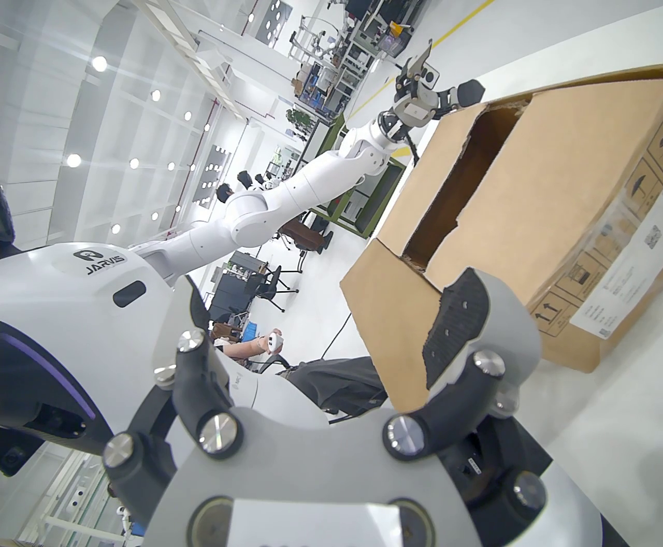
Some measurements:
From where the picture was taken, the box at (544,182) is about 0.2 m away.
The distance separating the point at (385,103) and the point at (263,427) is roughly 4.4 m.
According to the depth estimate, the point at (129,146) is 4.6 m from the camera.
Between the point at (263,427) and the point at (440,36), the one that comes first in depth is the point at (263,427).
